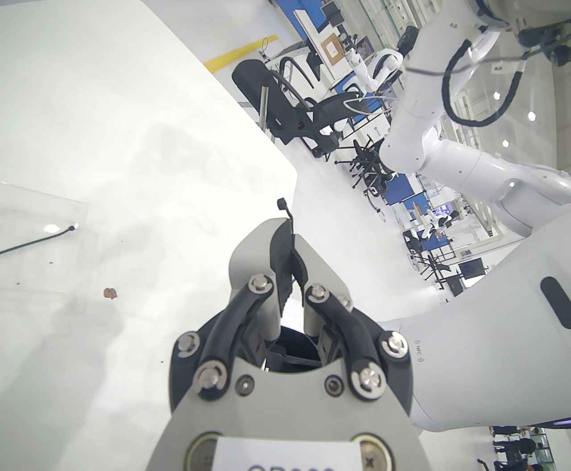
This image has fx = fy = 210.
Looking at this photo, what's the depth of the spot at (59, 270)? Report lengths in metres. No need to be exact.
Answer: It's roughly 0.20 m from the lens.
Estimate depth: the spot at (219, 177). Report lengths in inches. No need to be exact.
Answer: Roughly 17 in.
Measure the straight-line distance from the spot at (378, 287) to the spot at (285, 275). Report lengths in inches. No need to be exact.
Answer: ~124 in
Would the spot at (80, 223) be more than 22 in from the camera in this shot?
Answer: no
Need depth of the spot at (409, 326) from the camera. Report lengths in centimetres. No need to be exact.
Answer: Maybe 42 cm.
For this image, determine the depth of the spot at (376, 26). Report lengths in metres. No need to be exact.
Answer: The depth is 4.14 m.
